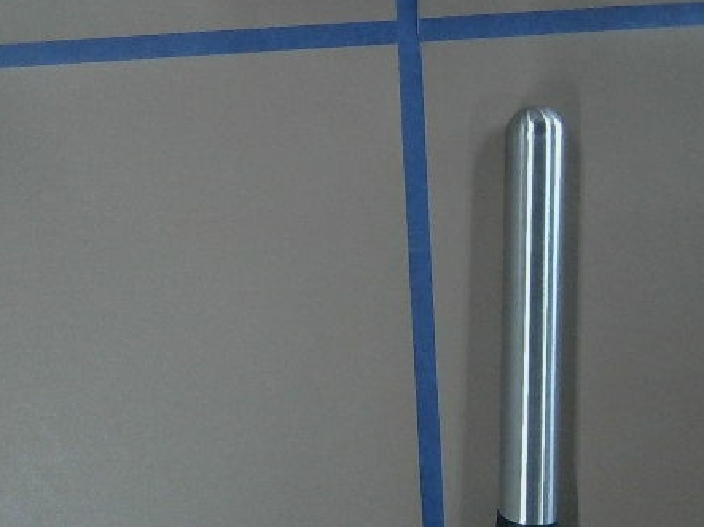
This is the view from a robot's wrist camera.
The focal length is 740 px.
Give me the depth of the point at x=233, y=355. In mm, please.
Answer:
330 mm.
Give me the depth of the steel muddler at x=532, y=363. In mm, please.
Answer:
315 mm.
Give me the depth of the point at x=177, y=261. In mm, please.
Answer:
324 mm.
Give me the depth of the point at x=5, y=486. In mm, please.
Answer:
336 mm.
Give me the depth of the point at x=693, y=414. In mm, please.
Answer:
336 mm.
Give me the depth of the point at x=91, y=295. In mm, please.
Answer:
325 mm.
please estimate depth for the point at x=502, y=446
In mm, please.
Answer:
326 mm.
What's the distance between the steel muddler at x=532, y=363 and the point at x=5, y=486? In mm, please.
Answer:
241 mm.
